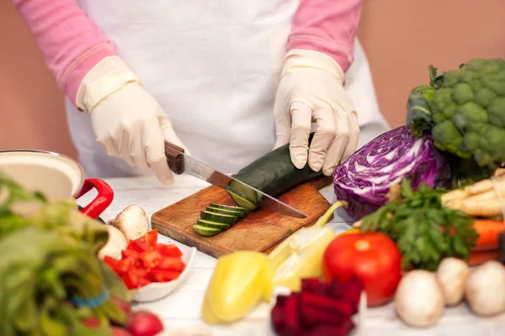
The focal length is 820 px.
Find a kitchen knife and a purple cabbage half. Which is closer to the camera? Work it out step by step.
Kitchen knife: at (219, 179), depth ≈ 113.9 cm
Purple cabbage half: at (388, 170), depth ≈ 101.5 cm
Depths: 101.5 < 113.9
Closer to the camera: purple cabbage half
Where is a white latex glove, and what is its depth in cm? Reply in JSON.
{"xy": [127, 117], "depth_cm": 117.4}
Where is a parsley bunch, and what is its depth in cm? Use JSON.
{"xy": [423, 228], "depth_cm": 89.9}
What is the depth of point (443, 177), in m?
1.002
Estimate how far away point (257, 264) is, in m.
0.912
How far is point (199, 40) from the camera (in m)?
1.253
